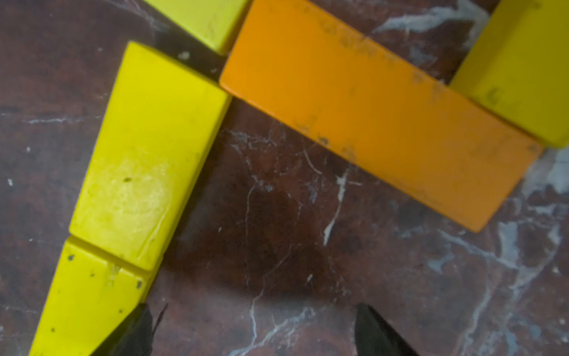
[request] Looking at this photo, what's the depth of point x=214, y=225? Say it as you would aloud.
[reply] ten centimetres
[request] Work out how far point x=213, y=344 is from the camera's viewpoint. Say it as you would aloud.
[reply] eleven centimetres
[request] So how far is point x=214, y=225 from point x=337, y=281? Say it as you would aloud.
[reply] five centimetres
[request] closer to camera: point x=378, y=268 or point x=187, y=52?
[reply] point x=187, y=52
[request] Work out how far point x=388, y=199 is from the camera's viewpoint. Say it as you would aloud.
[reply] ten centimetres
